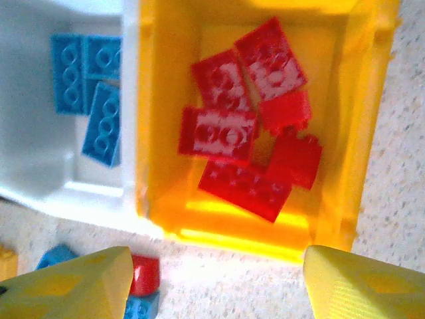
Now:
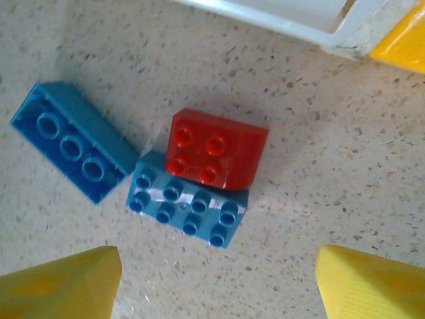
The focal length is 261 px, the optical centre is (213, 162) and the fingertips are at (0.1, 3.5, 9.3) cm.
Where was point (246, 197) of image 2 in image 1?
[152, 297]
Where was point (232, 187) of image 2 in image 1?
[143, 293]
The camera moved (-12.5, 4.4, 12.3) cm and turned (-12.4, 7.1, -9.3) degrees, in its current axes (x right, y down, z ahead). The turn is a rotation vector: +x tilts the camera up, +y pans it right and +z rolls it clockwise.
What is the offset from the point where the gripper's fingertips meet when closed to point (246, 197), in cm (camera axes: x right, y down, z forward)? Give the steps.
Same point in image 1: (152, 297)
Lens distortion: small
With the camera's turn undone = (152, 297) rotated by (12.4, -7.1, 9.3) degrees = (107, 222)
Disparity in x = 107 - 246 = -139 px
Pixels from centre = 107 - 213 = -106 px
Depth = (focal length · move right - pixels from centre · move ahead) / disparity = (261 · (-12.5) - (-106) · 12.3) / (-139) = (-3262.5 - (-1303.8)) / (-139) = -1958.7 / (-139) = 14.1 cm
Right of the camera = (x - centre x) · depth / focal length = (246 - 213) · 14.1 / 261 = 1.8 cm
Down from the camera = (y - centre y) · depth / focal length = (197 - 162) · 14.1 / 261 = 1.9 cm
Offset = (right, down, depth) - fingertips = (1.8, 1.9, 14.1) - (0.1, 3.5, 9.3) = (1.7, -1.6, 4.8) cm
Is that point where the fingertips would close? no
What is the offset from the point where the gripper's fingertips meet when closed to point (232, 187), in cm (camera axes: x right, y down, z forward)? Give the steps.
Same point in image 1: (143, 293)
Lens distortion: small
With the camera's turn undone = (143, 293) rotated by (12.4, -7.1, 9.3) degrees = (98, 218)
Disparity in x = 98 - 232 = -134 px
Pixels from centre = 98 - 213 = -115 px
Depth = (focal length · move right - pixels from centre · move ahead) / disparity = (261 · (-12.5) - (-115) · 12.3) / (-134) = (-3262.5 - (-1414.5)) / (-134) = -1848 / (-134) = 13.8 cm
Right of the camera = (x - centre x) · depth / focal length = (232 - 213) · 13.8 / 261 = 1.0 cm
Down from the camera = (y - centre y) · depth / focal length = (187 - 162) · 13.8 / 261 = 1.3 cm
Offset = (right, down, depth) - fingertips = (1.0, 1.3, 13.8) - (0.1, 3.5, 9.3) = (0.9, -2.2, 4.5) cm
Is that point where the fingertips would close? no
